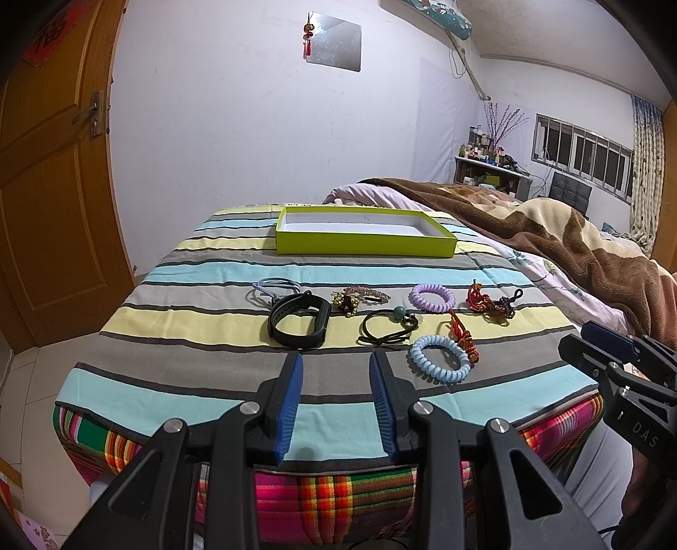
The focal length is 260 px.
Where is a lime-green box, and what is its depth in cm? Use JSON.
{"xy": [381, 224], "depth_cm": 50.2}
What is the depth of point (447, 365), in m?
0.202
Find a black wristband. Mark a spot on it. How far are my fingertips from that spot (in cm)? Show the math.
Where the fingertips would meet: at (334, 358), depth ≈ 13.1 cm
Black wristband: at (290, 304), depth ≈ 25.0 cm
Ahead = object depth − fingertip depth = 25.0 − 13.1 = 11.9 cm
Right of the fingertips ≈ -4.3 cm
Down from the fingertips ≈ -2.2 cm
Distance = √(ahead² + right² + down²) = √(11.9² + (-4.3)² + (-2.2)²) = 12.8 cm
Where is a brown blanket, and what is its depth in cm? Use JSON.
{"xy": [546, 228], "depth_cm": 65.7}
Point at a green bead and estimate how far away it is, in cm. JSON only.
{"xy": [400, 312], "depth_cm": 25.1}
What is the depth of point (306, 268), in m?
0.331
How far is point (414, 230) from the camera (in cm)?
48.4
